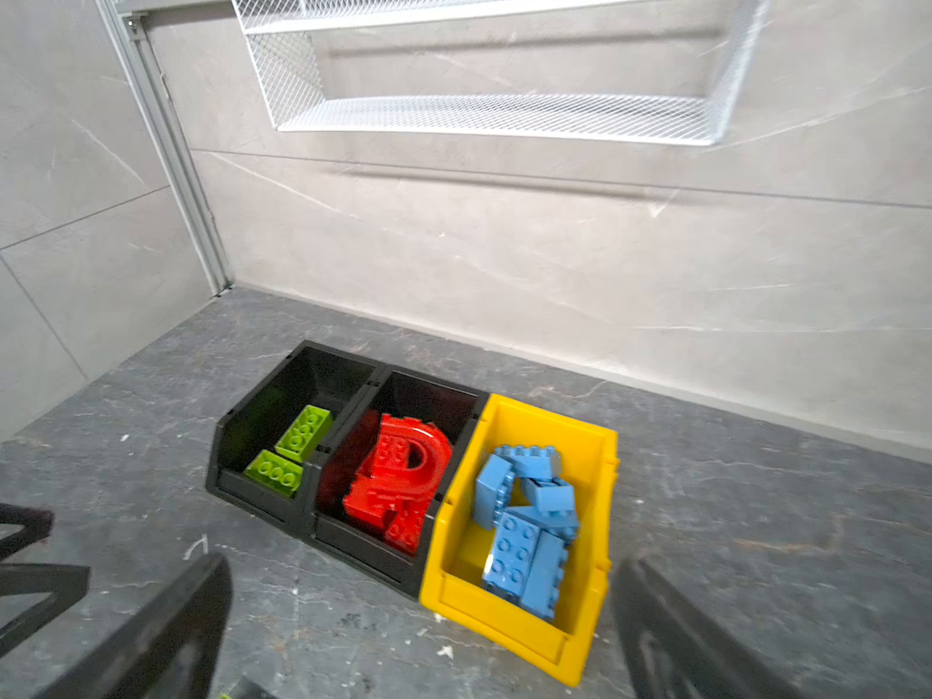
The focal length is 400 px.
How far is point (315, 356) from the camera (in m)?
0.49
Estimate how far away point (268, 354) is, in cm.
60.9
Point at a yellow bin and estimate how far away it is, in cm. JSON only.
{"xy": [513, 422], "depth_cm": 39.4}
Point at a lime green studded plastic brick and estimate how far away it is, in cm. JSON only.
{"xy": [308, 429], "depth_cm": 46.0}
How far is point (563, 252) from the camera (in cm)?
49.8
